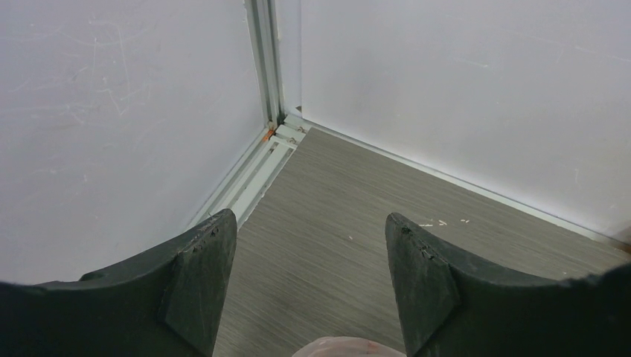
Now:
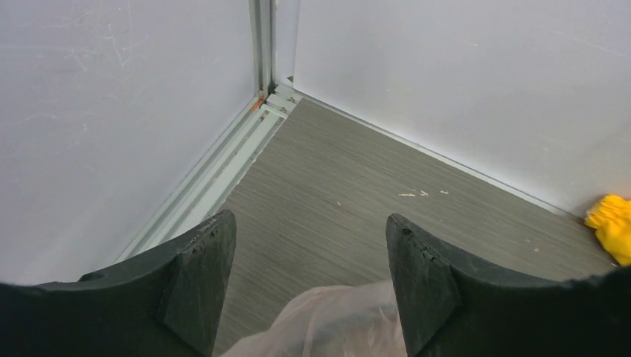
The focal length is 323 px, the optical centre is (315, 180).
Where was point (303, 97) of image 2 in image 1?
[312, 126]
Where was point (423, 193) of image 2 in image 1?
[442, 223]
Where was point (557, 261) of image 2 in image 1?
hidden
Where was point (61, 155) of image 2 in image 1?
[62, 208]
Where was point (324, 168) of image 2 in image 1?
[335, 200]
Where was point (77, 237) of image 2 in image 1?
hidden
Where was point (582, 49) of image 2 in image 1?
[607, 63]
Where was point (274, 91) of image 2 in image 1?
[284, 122]
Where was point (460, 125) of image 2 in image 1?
[478, 148]
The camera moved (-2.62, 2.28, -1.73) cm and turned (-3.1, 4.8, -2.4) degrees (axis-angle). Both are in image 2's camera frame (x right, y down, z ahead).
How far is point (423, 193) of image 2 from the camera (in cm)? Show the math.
Match in image 1: (442, 223)
Lens distortion: small
Without the rotation = (442, 223) rotated by (3.1, -4.8, 2.4) degrees = (410, 209)
Parallax in y = 209 - 193 = 16 px
Pixels from centre = 209 - 180 = 29 px
Depth = (focal length × move down - pixels from centre × move ahead) / parallax = (323 × 2.28 - 29 × (-1.73)) / 16 = (736.44 - (-50.17)) / 16 = 786.61 / 16 = 49.2 cm
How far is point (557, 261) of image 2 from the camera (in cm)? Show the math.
Match in image 1: hidden, so can't triangulate
Estimated depth ≈ 46.3 cm
